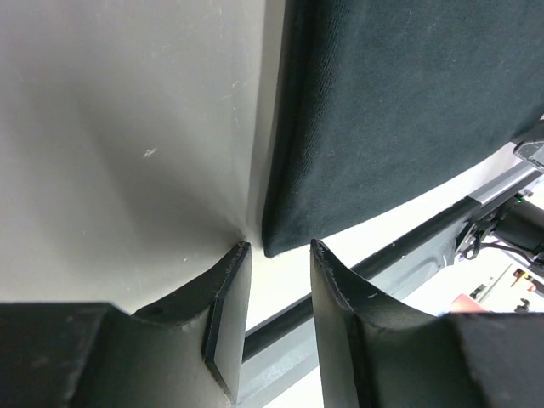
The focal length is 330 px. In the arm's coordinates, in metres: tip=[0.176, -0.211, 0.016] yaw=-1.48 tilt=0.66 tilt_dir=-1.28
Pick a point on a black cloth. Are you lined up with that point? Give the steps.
Black cloth: at (403, 93)
Where the gripper would land if lowered vertically: (277, 246)
Offset right in the picture: about 0.062 m
Offset up in the picture: about 0.057 m
Picture right, in the arm's axes = (cos(yaw), sin(yaw)) = (cos(-1.48), sin(-1.48)) = (0.091, -0.996)
Picture up, in the arm's axes = (-sin(yaw), cos(yaw)) = (0.996, 0.091)
Move = offset right * picture right + offset up * picture up = 0.062 * (0.091, -0.996) + 0.057 * (0.996, 0.091) = (0.062, -0.057) m
Target = tip + move = (0.176, -0.211) + (0.062, -0.057) = (0.238, -0.268) m
Distance to move = sqrt(0.062^2 + (-0.057)^2) = 0.084 m
Lined up (within 0.02 m)? 0.084 >= 0.02, so no
